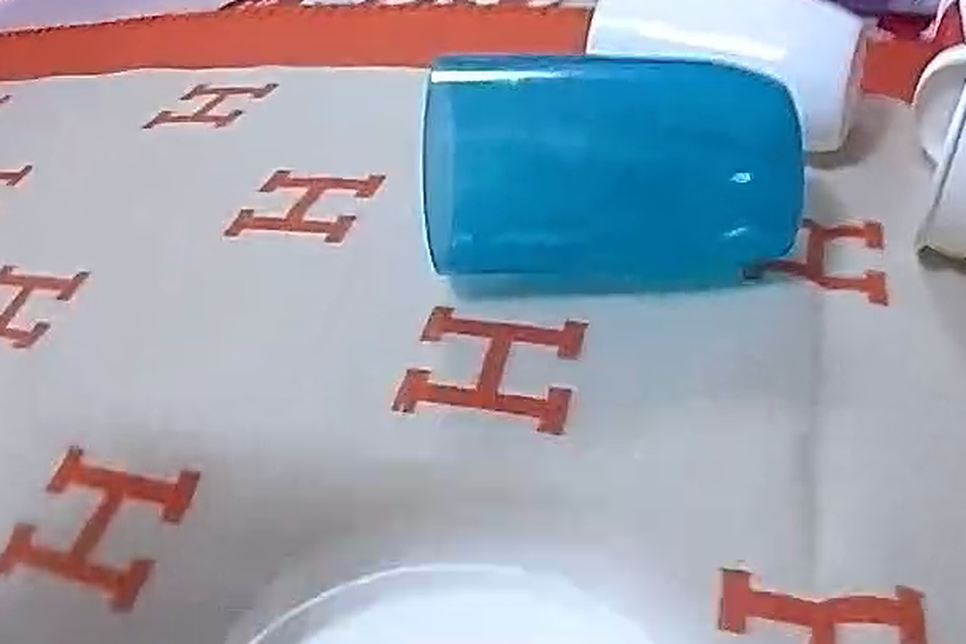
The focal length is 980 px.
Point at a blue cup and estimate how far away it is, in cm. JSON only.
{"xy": [609, 172], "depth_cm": 25.8}
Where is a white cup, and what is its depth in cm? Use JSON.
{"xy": [785, 37], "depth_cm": 30.9}
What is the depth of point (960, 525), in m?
0.217
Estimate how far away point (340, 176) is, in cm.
35.1
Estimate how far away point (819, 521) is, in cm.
22.2
